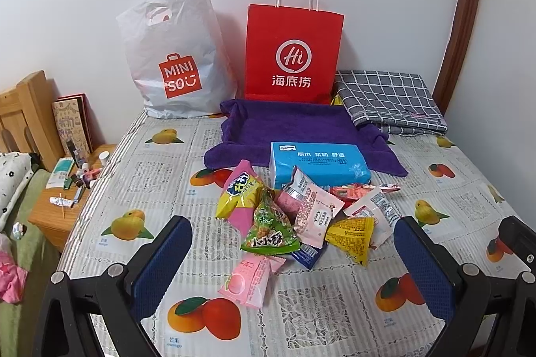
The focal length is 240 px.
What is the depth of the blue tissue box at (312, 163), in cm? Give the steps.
Real span ≈ 15.7 cm
Endpoints: (269, 165), (365, 161)
Span in pixels = √((365 - 269)² + (165 - 161)²) = 96 px
Distance from the camera = focal length × real span / span in pixels = 240 × 15.7 / 96 = 39.2 cm
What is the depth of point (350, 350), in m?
0.191
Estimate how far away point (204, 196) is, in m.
0.366
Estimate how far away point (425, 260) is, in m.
0.075
